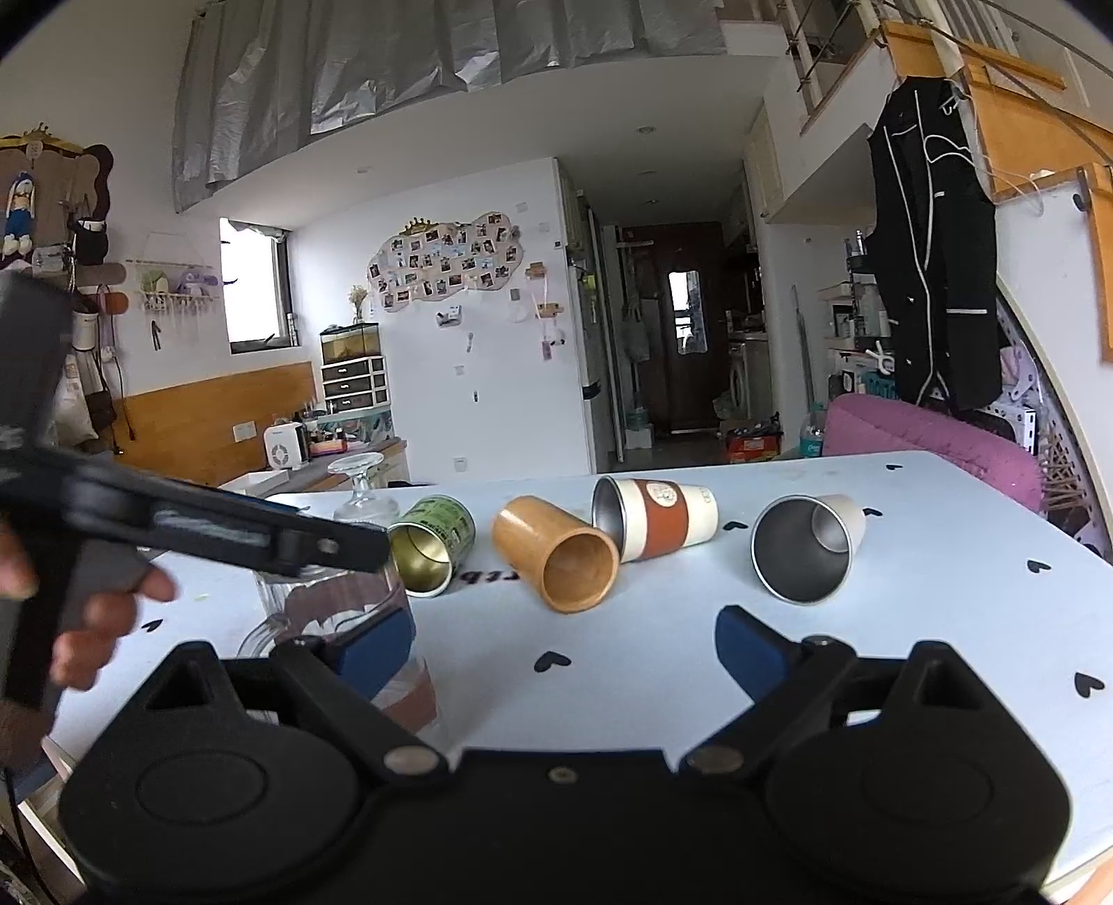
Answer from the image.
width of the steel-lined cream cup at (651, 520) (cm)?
roughly 7.0 cm
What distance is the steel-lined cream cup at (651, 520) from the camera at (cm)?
I'd estimate 44.6 cm.
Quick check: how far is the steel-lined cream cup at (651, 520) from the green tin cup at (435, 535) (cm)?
Best guess: 18.9 cm.
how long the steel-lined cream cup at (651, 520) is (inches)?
Somewhere around 4.7 in.
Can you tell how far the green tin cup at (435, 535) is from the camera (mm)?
It's 440 mm away.
